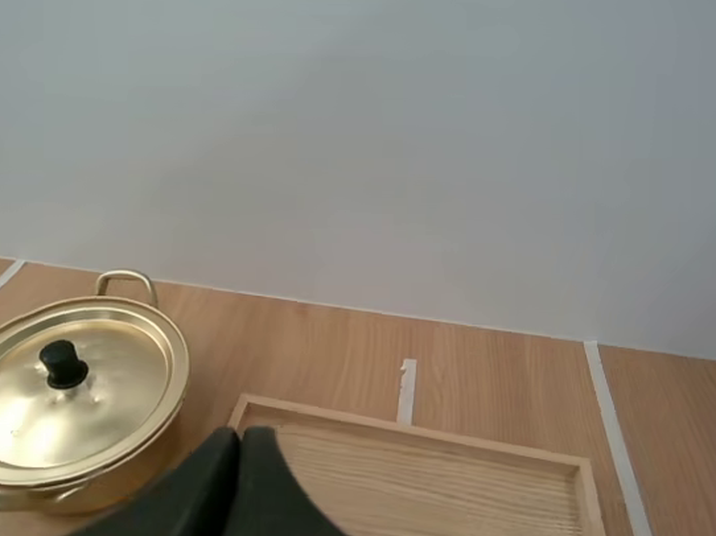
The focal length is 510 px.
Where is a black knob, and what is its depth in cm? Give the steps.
Position in the image: (66, 368)
Edges: (47, 344), (75, 385)
Size in the image = √((75 − 47)² + (385 − 344)²) = 50 px
Physical size ≈ 3.3 cm
Depth = focal length × physical size / size in the image = 510 × 3.3 / 50 = 33.7 cm
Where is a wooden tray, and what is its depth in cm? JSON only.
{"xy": [496, 523], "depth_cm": 34.2}
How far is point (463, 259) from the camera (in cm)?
45.6
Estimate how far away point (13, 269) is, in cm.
58.0
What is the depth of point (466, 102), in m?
0.369
